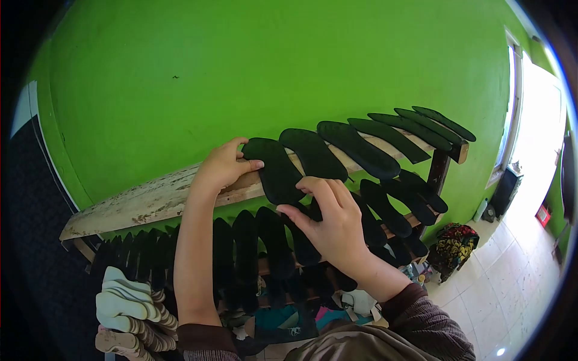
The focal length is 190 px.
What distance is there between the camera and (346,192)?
0.654 feet

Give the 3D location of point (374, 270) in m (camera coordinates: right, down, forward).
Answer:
(0.113, 0.129, 0.219)

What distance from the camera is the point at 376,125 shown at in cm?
36.8

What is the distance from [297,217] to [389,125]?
11.83 inches

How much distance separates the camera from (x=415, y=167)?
1.809ft

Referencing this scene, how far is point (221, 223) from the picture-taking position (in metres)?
0.53

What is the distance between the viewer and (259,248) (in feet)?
1.44

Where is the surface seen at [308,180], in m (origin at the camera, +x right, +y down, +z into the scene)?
(0.016, 0.003, 0.201)

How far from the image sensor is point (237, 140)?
0.29 m

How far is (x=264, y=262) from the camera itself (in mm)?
405

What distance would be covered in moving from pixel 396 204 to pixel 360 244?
350mm

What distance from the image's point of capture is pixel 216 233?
0.49 meters

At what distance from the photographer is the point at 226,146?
257mm

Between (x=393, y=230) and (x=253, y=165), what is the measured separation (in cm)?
36.7

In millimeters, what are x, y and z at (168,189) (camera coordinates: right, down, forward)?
(-253, 23, 313)
